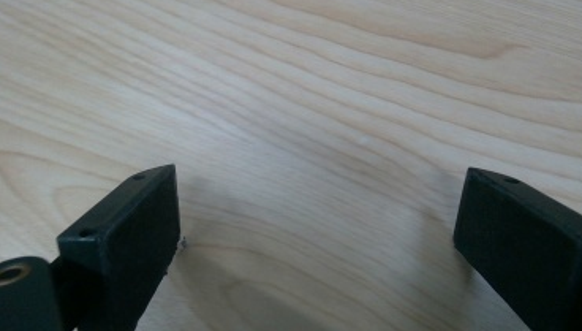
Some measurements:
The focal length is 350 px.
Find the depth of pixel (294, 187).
Its depth is about 111 millimetres.

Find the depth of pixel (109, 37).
Its depth is about 143 millimetres.

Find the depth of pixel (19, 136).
Its depth is about 121 millimetres.

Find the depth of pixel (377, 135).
Its depth is about 119 millimetres.

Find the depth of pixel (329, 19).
Its depth is about 145 millimetres.

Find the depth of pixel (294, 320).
Its depth is about 93 millimetres.

